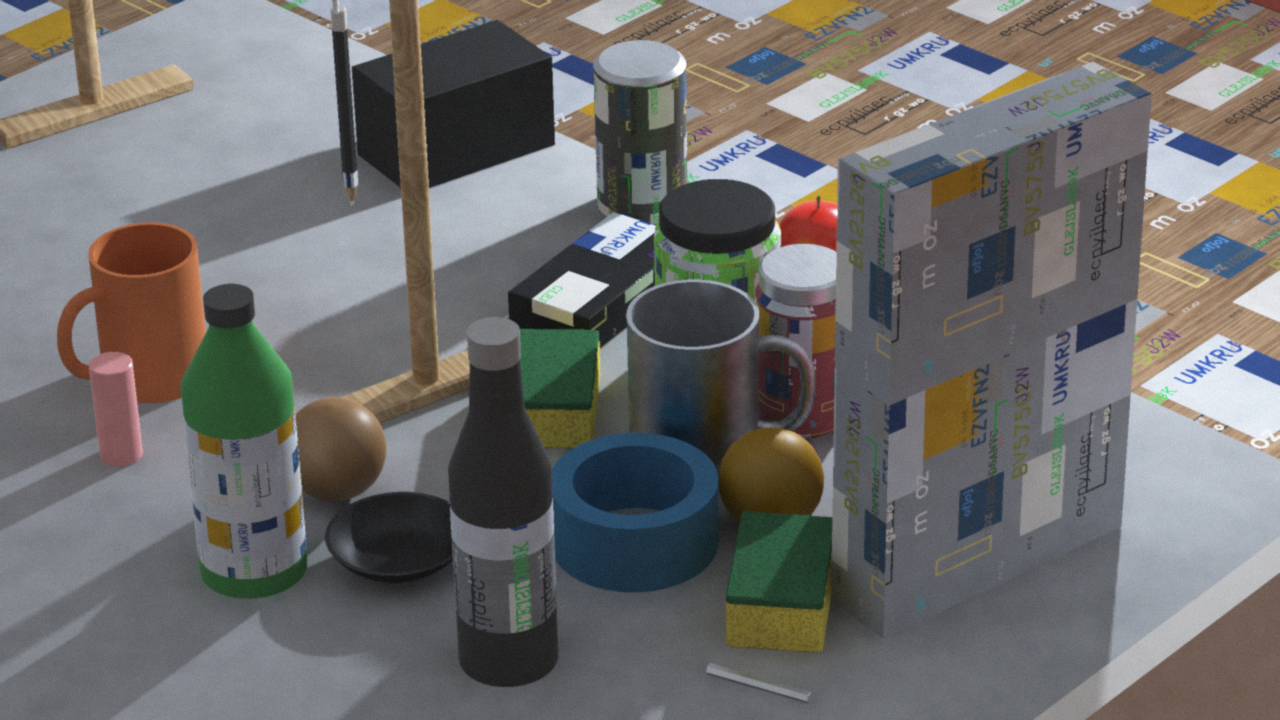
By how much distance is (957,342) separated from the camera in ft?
6.635

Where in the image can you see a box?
(463,103)

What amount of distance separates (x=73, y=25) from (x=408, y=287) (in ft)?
1.596

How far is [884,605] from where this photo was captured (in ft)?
6.850

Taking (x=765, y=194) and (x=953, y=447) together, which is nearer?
(x=953, y=447)

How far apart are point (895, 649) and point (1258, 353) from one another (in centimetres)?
160.1

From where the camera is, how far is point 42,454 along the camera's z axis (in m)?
2.287

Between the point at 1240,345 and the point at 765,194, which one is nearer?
the point at 765,194

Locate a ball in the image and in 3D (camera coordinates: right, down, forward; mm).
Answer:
[771,474], at (81, 71, 2155)

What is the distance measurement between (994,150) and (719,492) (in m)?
0.365

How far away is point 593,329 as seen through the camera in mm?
2368

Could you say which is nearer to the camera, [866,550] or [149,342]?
[866,550]

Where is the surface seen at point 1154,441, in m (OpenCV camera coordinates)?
(0.336, 0.053, 2.277)

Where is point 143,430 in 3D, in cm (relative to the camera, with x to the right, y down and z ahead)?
(-32.9, 4.7, 230.9)

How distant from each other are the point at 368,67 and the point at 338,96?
274 millimetres

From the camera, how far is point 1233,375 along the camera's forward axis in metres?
3.574

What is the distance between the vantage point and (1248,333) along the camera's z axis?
11.947ft

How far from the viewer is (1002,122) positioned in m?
2.001

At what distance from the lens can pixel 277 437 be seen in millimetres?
2097
